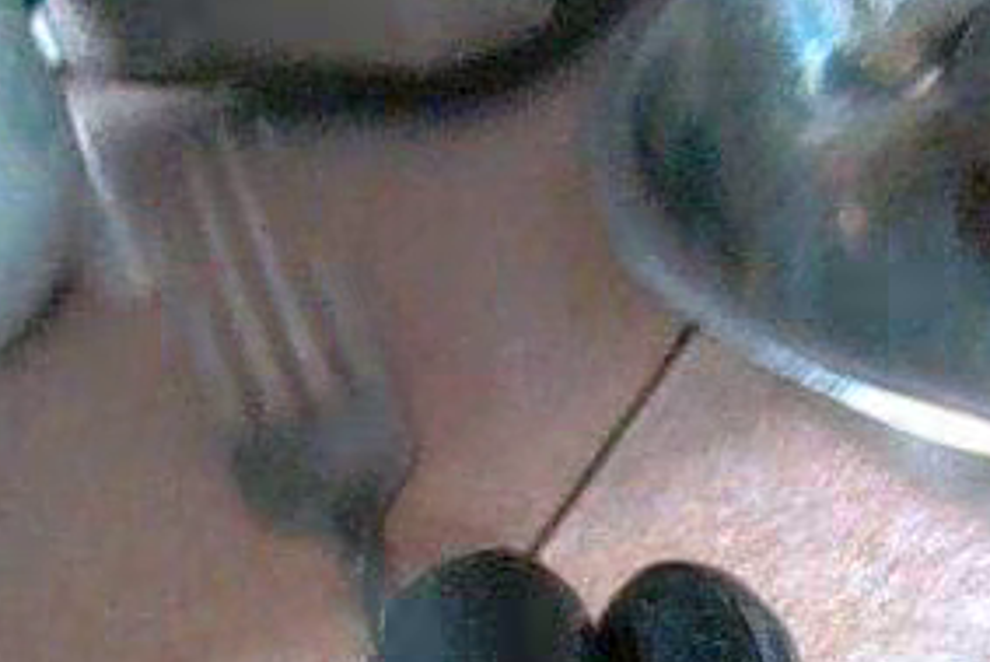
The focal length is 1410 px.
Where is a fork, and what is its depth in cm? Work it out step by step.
Position in the image: (281, 348)
Edges: (208, 405), (376, 336)
Span in pixels = √((376 - 208)² + (405 - 336)²) = 182 px
Physical span ≈ 2.6 cm
Distance from the camera = focal length × physical span / span in pixels = 1410 × 2.6 / 182 = 20.1 cm
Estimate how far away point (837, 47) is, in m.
0.192
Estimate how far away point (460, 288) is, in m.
0.207
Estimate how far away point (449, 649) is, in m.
0.088
